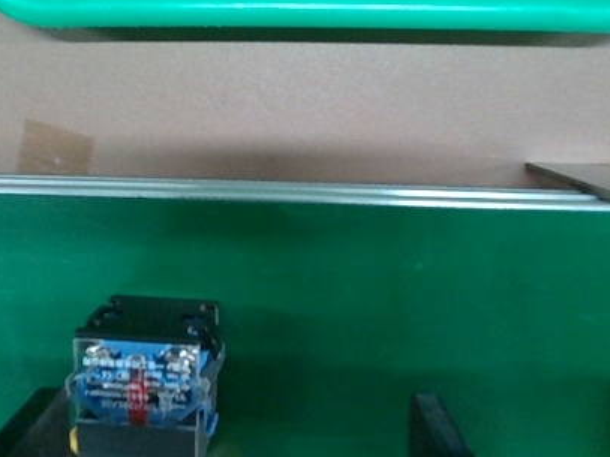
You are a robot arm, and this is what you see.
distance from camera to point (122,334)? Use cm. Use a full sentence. From where the picture was taken, point (122,334) is about 15 centimeters away.
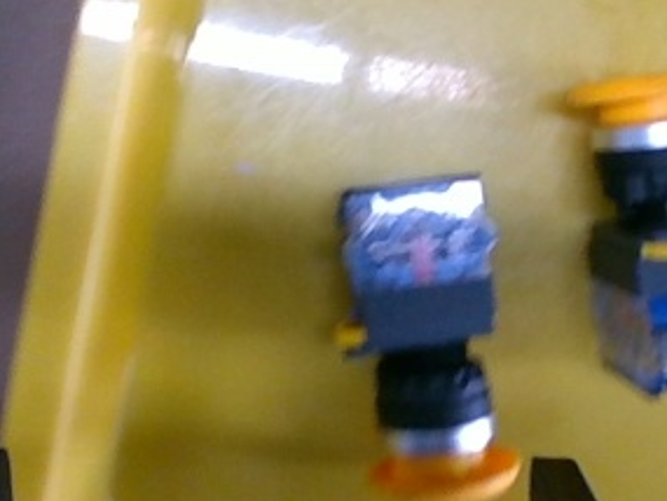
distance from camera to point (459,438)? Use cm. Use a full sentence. From where the picture was taken, point (459,438) is about 23 centimeters away.
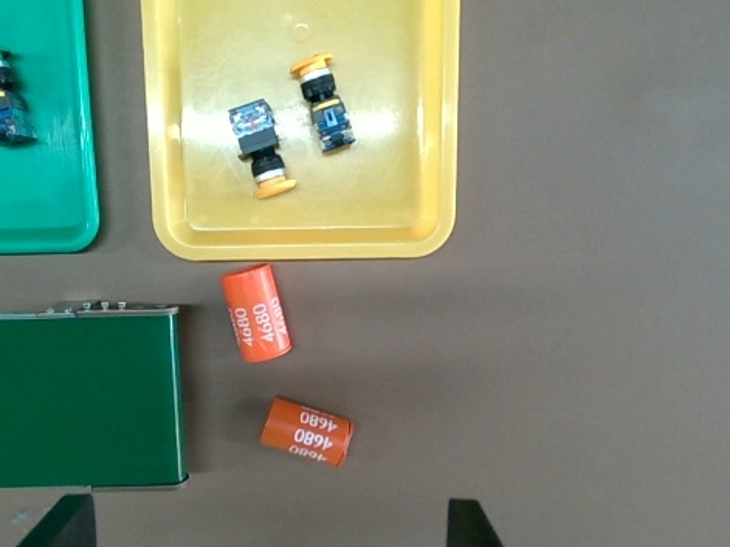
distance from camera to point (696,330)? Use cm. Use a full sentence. From where the picture was taken, point (696,330) is about 60 centimeters away.
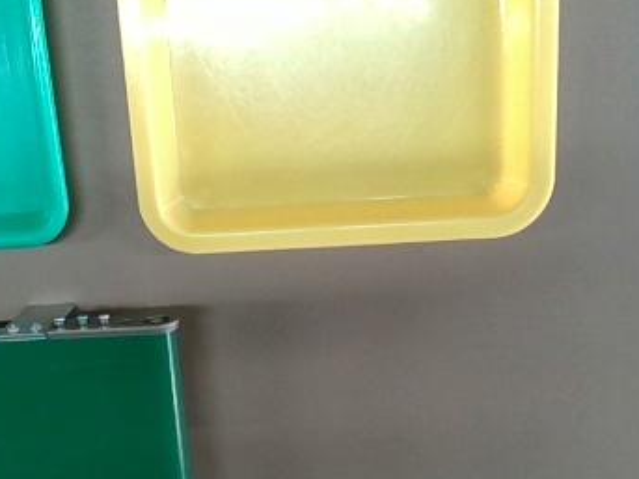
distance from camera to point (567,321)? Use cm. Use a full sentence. From where the picture was taken, point (567,321) is about 51 centimeters away.
